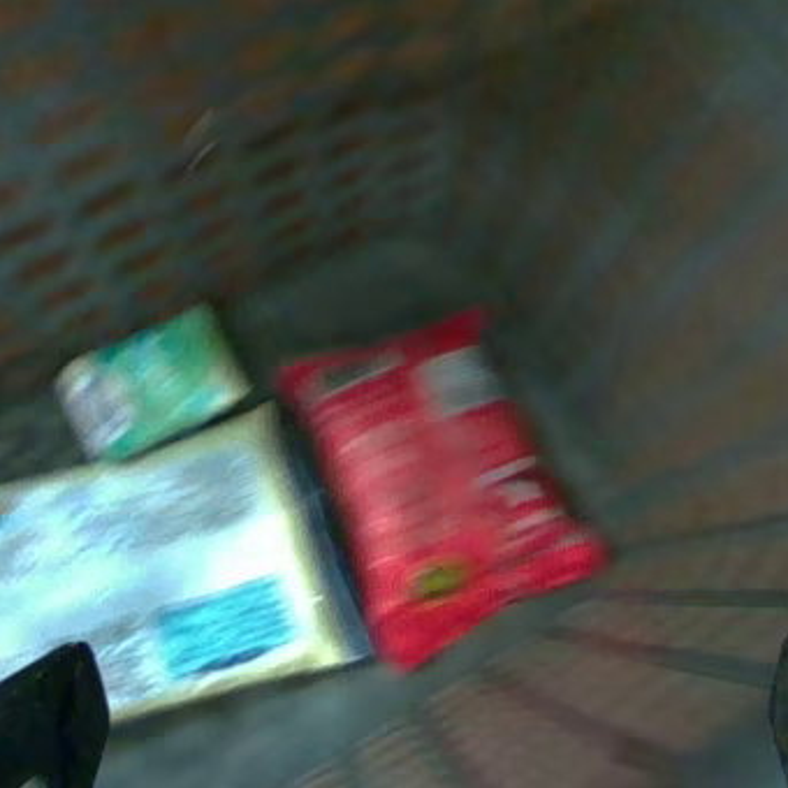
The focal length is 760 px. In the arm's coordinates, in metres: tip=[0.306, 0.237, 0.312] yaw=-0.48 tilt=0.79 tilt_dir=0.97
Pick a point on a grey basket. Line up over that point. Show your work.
Grey basket: at (12, 172)
Spot straight below the gripper: (368, 669)
Gap right in the picture ≈ -0.137 m
Gap up in the picture ≈ 0.166 m
Picture right, in the arm's axes = (cos(yaw), sin(yaw)) = (cos(-0.48), sin(-0.48)) = (0.887, -0.462)
Picture up, in the arm's axes = (-sin(yaw), cos(yaw)) = (0.462, 0.887)
Move = gap right × picture right + gap up × picture up = -0.137 × (0.887, -0.462) + 0.166 × (0.462, 0.887) = (-0.045, 0.211) m
Target = tip + move = (0.306, 0.237) + (-0.045, 0.211) = (0.261, 0.448) m
Length of the move = √((-0.045)² + 0.211²) = 0.216 m
Lined up to begin with (within 0.02 m)? 0.216 ≥ 0.02, so no
